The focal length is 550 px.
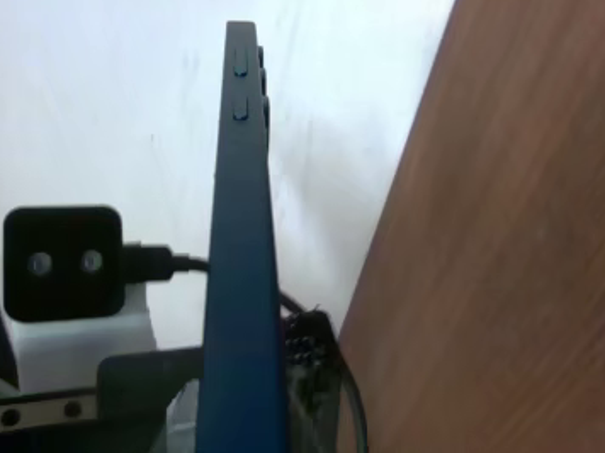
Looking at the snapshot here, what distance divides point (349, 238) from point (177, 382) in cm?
40.2

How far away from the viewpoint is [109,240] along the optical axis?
0.678 feet

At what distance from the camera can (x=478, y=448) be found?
451 millimetres

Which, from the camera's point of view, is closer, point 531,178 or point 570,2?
point 570,2

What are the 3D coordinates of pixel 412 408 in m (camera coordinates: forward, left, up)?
(0.547, -0.104, -0.175)

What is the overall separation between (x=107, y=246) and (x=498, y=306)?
30.1cm

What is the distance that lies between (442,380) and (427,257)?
0.350 ft

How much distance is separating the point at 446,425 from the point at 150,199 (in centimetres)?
32.0

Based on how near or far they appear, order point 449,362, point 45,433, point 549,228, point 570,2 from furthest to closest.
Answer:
point 449,362 → point 549,228 → point 570,2 → point 45,433

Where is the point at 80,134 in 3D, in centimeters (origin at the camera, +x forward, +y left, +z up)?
(40.8, 17.1, 7.0)

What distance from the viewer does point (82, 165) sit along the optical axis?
0.427m

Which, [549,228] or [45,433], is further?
[549,228]

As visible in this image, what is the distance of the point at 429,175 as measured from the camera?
480 mm

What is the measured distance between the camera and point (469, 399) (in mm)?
454

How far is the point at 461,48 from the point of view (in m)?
0.424

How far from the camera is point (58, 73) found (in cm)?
37.1

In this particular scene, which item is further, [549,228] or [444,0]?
[444,0]

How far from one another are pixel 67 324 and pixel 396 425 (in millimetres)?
454

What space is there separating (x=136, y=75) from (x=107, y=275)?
9.02 inches

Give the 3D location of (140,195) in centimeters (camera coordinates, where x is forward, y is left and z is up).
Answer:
(46.4, 14.0, 2.6)

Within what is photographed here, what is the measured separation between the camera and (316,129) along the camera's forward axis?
18.45 inches

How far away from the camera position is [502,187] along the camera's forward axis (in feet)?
1.299

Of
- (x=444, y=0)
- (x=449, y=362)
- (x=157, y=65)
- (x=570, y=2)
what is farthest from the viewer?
(x=449, y=362)
